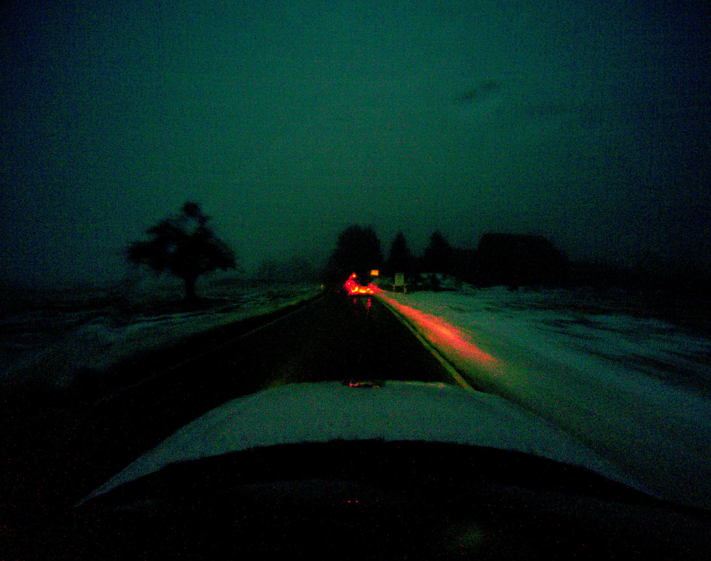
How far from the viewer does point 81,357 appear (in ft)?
17.2

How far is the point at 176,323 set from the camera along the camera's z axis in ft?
33.2

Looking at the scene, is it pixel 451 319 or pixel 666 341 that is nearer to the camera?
pixel 666 341

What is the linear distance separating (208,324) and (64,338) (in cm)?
373

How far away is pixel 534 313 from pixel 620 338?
5092 millimetres

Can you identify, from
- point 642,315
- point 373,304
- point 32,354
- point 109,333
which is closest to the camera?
point 32,354

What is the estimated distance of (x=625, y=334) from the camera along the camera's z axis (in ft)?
23.3

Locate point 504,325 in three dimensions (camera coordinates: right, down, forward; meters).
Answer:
(4.62, 1.48, 8.50)

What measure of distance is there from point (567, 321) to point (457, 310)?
189 inches

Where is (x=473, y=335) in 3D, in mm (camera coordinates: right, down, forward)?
(2700, 1345, 6386)

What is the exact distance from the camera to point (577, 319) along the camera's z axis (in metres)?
9.29

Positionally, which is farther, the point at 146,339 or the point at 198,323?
the point at 198,323

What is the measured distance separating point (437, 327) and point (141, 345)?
7395mm

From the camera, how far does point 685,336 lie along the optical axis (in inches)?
269

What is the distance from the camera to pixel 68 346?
21.7 ft

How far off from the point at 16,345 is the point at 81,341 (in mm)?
1567

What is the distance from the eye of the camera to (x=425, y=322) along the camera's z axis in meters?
9.10

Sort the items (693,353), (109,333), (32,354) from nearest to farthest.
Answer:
(693,353), (32,354), (109,333)

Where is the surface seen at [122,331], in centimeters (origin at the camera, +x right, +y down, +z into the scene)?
(-798, 173, 893)

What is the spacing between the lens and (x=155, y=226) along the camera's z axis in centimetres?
1650

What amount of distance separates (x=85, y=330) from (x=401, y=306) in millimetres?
12551

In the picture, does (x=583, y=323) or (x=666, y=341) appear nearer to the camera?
(x=666, y=341)

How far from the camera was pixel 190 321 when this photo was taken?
10.3 meters
